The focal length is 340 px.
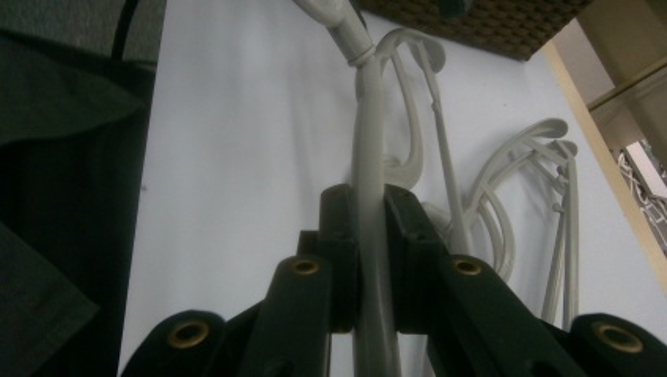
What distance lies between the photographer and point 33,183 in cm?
23.6

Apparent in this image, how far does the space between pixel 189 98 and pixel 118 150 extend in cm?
7.9

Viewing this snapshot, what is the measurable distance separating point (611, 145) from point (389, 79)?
2.100 meters

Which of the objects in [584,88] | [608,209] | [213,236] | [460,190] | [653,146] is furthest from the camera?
[584,88]

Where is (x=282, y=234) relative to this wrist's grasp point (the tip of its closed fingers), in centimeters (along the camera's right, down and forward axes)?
(-4.1, 2.1, 10.5)

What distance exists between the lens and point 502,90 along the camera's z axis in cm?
40.5

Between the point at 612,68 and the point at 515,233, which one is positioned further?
the point at 612,68

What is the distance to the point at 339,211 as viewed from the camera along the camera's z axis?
9.0 cm

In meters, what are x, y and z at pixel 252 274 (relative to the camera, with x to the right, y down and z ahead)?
(-0.047, 0.050, 0.200)

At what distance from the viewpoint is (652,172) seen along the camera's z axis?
194.1 centimetres

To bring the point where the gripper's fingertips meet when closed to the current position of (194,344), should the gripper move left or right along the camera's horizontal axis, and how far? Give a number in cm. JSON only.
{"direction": "left", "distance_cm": 3.1}

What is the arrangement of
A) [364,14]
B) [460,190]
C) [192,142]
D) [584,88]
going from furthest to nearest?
[584,88] → [364,14] → [460,190] → [192,142]

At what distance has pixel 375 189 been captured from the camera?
0.097 metres

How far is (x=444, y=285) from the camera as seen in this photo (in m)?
0.068

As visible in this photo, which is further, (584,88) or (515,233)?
(584,88)

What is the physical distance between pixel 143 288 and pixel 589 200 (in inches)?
17.22

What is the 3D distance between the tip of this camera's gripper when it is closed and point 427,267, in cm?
4.0

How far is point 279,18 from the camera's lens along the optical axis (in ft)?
0.992

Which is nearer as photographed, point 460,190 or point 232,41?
point 232,41

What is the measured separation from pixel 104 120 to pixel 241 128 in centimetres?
12.1

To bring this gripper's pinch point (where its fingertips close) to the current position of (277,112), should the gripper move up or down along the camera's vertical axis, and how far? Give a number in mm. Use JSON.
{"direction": "up", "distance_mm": 67}

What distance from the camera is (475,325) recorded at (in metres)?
0.055

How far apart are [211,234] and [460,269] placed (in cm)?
16.2

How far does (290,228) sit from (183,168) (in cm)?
7.6

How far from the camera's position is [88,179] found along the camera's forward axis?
24.7cm

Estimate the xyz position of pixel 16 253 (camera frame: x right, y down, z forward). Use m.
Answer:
(-0.201, 0.041, 0.216)

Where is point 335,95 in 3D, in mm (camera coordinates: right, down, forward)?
(3, -80, 290)
